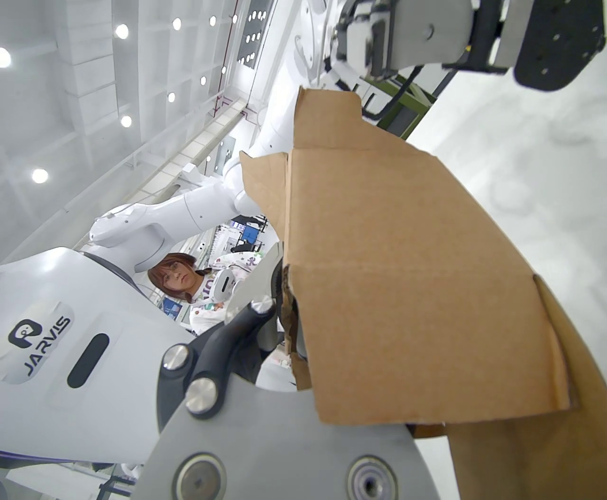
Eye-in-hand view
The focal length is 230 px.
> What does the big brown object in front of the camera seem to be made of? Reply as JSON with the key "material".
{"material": "cardboard"}
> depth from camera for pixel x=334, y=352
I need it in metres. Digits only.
0.05
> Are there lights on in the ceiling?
Yes, several are on.
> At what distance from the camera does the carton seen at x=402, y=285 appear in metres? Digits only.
0.06
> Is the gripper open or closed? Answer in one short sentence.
The gripper looks open, with its two fingers spread well apart.
